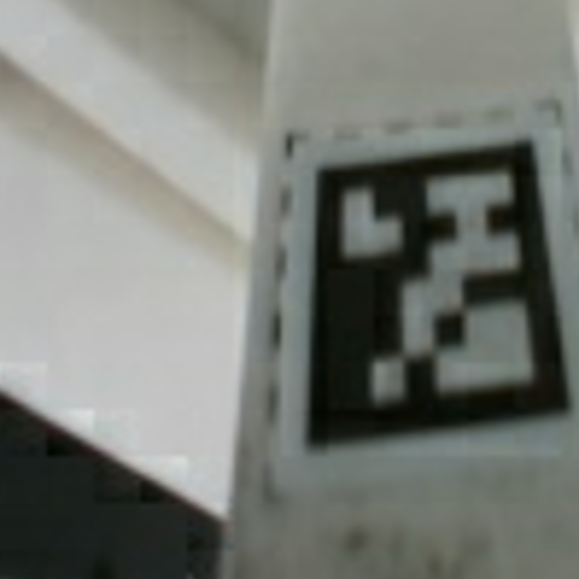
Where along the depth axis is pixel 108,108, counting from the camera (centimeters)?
12.2 centimeters
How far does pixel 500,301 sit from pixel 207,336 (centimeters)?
6.2 centimeters
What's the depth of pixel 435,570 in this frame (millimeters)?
63 millimeters
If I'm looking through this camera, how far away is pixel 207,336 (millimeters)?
129 millimeters
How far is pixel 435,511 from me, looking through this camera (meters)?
0.066 meters
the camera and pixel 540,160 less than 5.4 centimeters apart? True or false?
false
